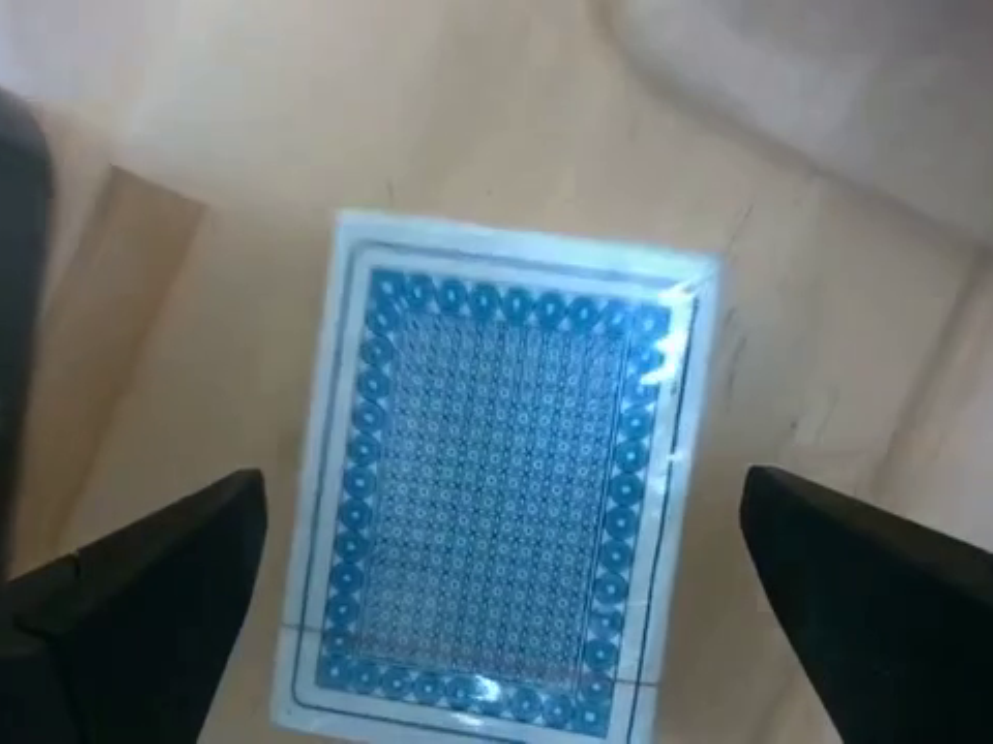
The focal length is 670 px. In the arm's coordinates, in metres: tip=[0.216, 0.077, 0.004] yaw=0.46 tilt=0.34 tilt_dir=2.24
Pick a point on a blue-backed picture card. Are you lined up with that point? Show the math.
Blue-backed picture card: at (505, 486)
Where the gripper would land: (510, 490)
Offset right in the image ≈ -0.001 m
Offset up in the image ≈ 0.000 m
Image right, in the arm's axes = (cos(yaw), sin(yaw)) = (cos(0.46), sin(0.46)) = (0.896, 0.444)
Image up, in the arm's axes = (-sin(yaw), cos(yaw)) = (-0.444, 0.896)
Move = offset right * image right + offset up * image up = -0.001 * (0.896, 0.444) + 0.000 * (-0.444, 0.896) = (-0.001, 0.000) m
Target = tip + move = (0.216, 0.077) + (-0.001, 0.000) = (0.215, 0.077) m
Length of the move = sqrt((-0.001)^2 + 0.000^2) = 0.001 m
Lined up (within 0.02 m)? 0.001 < 0.02, so yes
